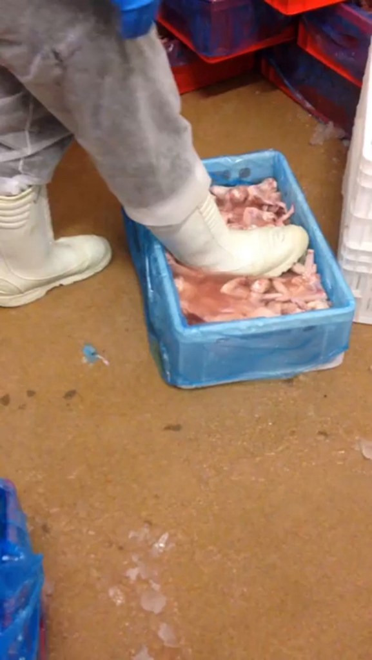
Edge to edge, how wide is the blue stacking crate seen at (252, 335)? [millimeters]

approx. 475 mm

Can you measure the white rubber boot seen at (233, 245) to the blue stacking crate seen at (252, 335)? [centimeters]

approx. 23.6 cm

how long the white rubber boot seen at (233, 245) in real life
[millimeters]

approx. 333 mm

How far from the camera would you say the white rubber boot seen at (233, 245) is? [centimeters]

approx. 235.2 cm

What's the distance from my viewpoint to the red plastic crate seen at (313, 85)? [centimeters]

approx. 295.6 cm

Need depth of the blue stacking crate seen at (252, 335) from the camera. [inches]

approx. 87.4 in

